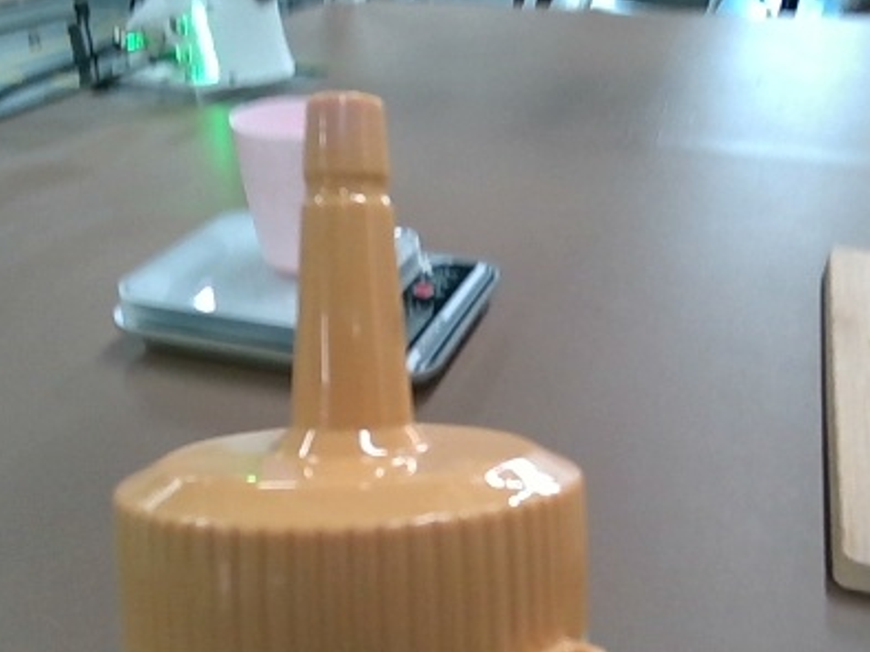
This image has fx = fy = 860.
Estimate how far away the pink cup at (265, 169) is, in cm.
49.4
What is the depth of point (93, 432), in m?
0.437
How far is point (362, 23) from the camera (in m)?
1.368
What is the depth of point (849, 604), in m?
0.338
